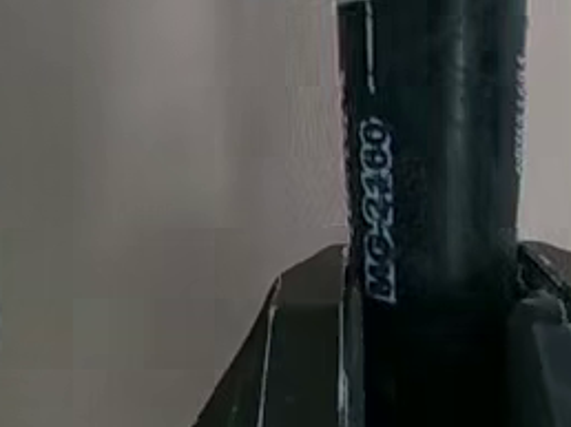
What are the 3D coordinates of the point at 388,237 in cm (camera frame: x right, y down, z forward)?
(1.0, 0.2, 8.0)

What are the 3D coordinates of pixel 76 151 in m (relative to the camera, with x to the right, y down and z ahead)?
(-0.025, -0.008, 0.108)

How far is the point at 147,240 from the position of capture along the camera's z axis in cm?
10.9

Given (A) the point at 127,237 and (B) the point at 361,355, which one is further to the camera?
(A) the point at 127,237

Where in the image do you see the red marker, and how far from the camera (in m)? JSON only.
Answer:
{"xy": [430, 60], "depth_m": 0.076}

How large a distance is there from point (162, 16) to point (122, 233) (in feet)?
0.096

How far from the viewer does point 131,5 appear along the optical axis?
0.114 meters

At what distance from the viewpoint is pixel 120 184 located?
0.109 meters

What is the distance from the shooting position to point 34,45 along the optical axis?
0.356 feet

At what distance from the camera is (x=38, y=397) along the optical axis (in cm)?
10.0

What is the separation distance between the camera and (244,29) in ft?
0.392

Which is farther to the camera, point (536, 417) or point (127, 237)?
point (127, 237)

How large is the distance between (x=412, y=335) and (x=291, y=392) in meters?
0.017

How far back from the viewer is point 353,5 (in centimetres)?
7.9

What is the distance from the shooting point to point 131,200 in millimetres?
110
